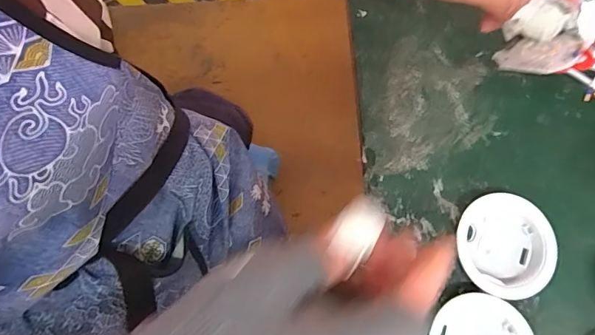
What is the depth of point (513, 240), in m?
0.318
